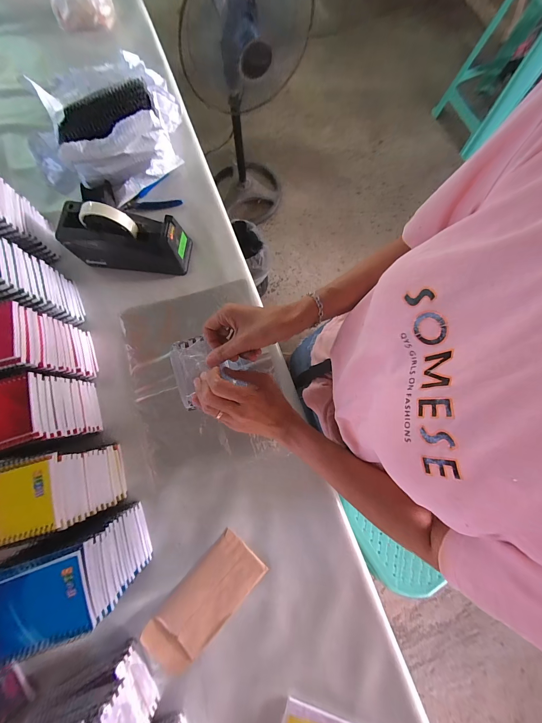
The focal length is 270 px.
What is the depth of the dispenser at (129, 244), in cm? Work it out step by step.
Edge pixels: (56, 227), (191, 251)
Physical span: about 24.8 cm
Span in the image = sqrt((191 - 56)^2 + (251 - 227)^2) = 137 px
Depth = focal length * physical span / span in the image = 270 * 24.8 / 137 = 48.9 cm
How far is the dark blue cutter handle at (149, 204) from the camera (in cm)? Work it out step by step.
Edge pixels: (123, 206), (182, 204)
Physical span: about 12.2 cm
Span in the image = sqrt((182 - 123)^2 + (206 - 204)^2) = 59 px
Depth = focal length * physical span / span in the image = 270 * 12.2 / 59 = 55.8 cm
